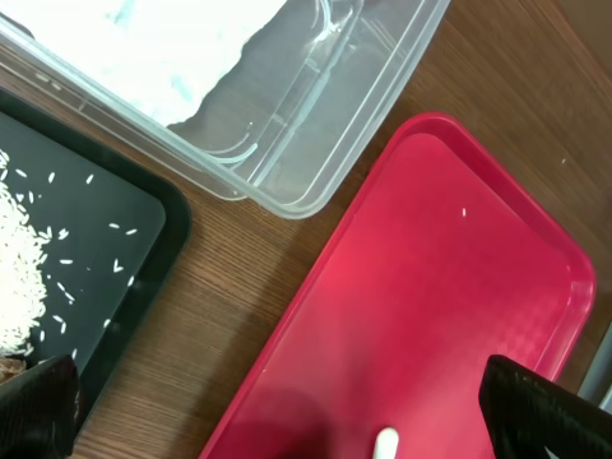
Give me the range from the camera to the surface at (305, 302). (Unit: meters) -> 0.311 meters
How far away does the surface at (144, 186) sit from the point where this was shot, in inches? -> 10.1 inches
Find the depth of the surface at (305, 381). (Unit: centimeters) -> 31.7 centimeters
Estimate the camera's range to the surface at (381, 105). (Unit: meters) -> 0.202 meters
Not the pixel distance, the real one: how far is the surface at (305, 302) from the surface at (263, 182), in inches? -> 3.8 inches
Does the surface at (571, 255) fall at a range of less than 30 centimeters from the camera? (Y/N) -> N
